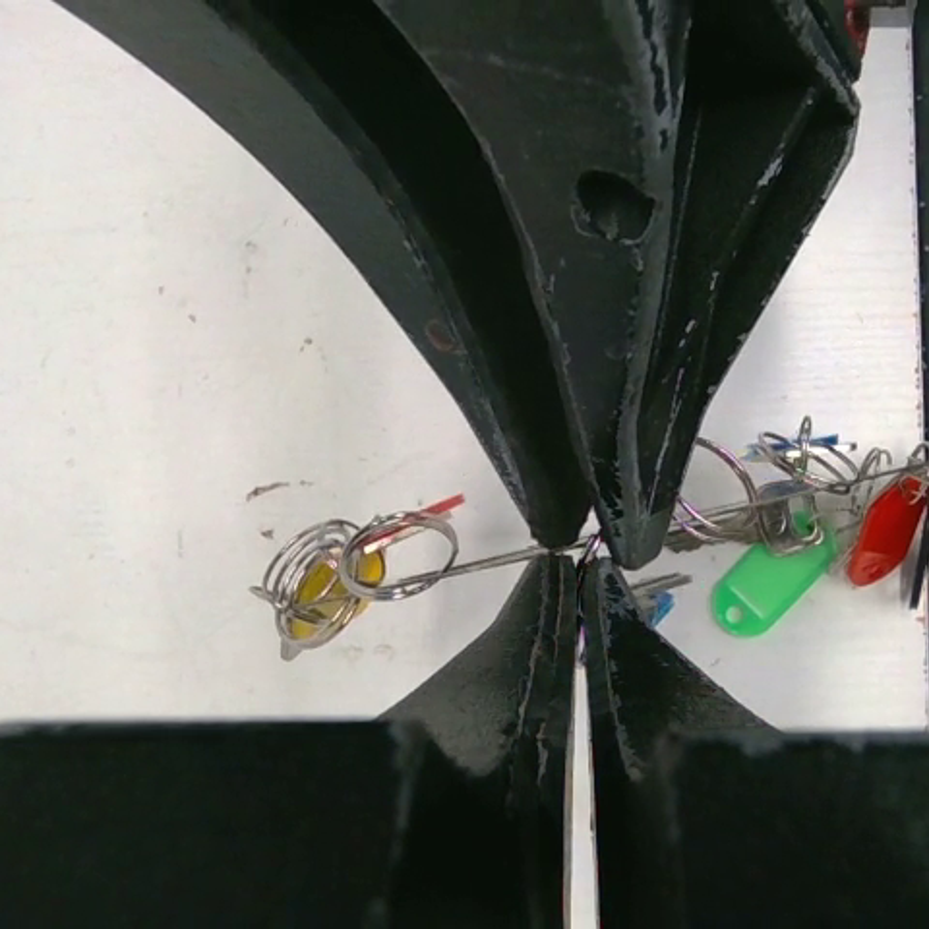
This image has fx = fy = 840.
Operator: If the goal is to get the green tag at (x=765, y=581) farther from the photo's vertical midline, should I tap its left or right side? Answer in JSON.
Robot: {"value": "left"}
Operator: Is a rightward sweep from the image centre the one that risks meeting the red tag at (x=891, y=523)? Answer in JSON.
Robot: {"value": "yes"}
